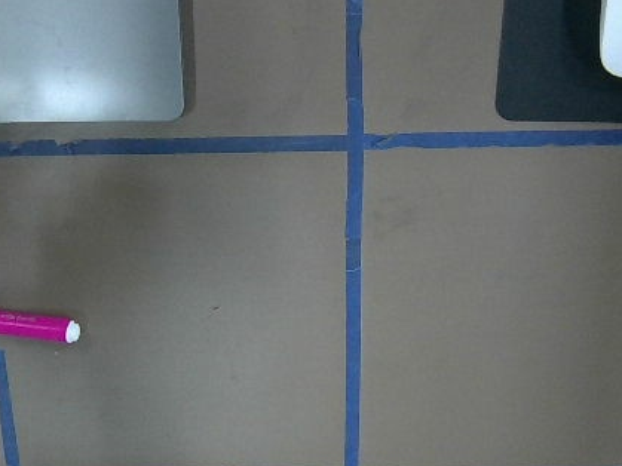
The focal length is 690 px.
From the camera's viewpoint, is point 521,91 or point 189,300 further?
point 189,300

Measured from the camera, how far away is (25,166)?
0.439 metres

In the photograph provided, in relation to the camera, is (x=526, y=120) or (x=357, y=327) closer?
(x=526, y=120)

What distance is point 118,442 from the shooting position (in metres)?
0.486

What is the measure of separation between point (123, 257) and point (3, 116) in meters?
0.114

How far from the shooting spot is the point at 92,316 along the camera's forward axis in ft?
1.519

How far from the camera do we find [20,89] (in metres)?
0.421

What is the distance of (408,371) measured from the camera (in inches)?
18.67

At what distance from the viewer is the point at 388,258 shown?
1.492 ft

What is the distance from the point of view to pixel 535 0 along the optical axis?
417 millimetres

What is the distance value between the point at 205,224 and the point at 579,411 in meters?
0.292

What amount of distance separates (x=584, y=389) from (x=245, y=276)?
9.78 inches

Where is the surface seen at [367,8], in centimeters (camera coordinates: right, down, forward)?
(3.4, -13.5, 41.7)

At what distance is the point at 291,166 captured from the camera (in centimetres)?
44.0

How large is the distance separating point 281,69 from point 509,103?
143 mm

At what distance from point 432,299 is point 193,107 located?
7.89 inches

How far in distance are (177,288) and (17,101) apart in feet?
0.505

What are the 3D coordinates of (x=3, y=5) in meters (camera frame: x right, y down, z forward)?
(-0.183, -0.136, 0.410)

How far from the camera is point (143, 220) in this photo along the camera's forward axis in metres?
0.447

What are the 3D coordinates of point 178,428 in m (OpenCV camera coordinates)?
(-0.094, 0.139, 0.483)

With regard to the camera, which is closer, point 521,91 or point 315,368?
point 521,91
